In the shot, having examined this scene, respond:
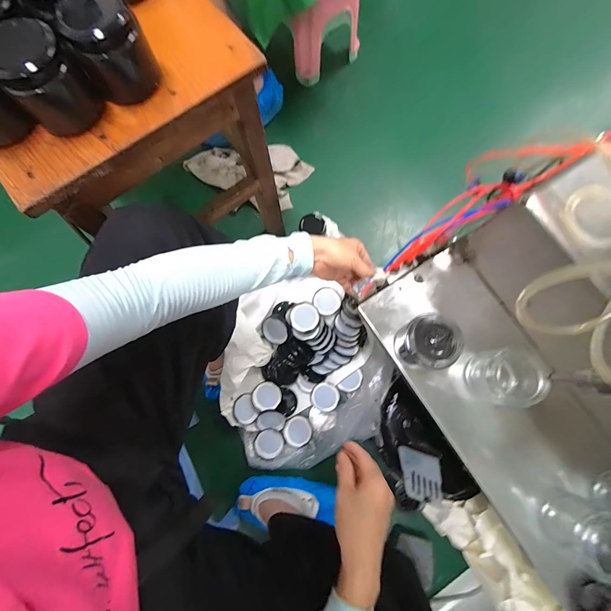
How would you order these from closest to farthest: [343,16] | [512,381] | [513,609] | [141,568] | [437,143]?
[141,568], [512,381], [513,609], [343,16], [437,143]

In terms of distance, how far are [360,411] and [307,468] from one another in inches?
6.44

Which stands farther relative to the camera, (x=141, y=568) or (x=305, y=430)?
(x=305, y=430)

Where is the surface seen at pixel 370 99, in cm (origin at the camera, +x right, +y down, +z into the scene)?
(19.6, -61.9, 92.2)

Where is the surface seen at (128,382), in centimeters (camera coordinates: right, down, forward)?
(-22.7, 9.9, 39.3)

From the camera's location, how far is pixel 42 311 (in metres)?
0.210

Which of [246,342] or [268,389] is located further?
[268,389]

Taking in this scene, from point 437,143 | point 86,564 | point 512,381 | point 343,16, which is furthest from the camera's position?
point 437,143

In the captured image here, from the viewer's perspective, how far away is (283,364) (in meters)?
0.681

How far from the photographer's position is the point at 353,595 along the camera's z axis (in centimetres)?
28.3

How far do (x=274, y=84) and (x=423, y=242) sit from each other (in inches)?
26.43

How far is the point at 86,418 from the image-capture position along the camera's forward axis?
0.368m

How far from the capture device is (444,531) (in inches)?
23.38

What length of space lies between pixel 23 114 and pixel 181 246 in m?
0.195

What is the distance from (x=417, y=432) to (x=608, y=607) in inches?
14.52

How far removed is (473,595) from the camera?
60.1cm

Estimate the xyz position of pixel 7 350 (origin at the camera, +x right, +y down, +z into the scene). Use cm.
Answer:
(-18.0, 2.7, 18.5)

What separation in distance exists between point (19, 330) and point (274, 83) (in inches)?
33.29

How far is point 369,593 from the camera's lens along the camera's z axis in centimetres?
28.8

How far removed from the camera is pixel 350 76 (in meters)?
0.907

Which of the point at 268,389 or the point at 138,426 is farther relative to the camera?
the point at 268,389

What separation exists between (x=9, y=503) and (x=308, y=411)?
0.546 m

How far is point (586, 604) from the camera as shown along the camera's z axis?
1.125ft
